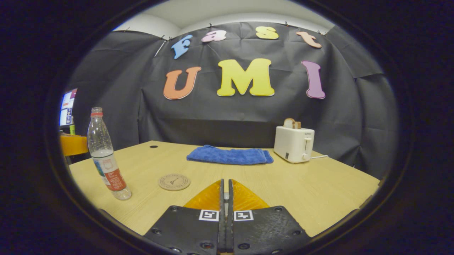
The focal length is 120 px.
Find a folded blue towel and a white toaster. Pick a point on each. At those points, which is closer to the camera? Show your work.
Folded blue towel: at (230, 156), depth ≈ 52.1 cm
White toaster: at (293, 143), depth ≈ 43.9 cm
Depths: 43.9 < 52.1
Closer to the camera: white toaster
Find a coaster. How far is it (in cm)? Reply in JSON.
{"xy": [174, 182], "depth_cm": 28.3}
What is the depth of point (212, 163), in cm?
46.7
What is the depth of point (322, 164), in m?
0.378
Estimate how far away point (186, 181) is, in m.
0.293
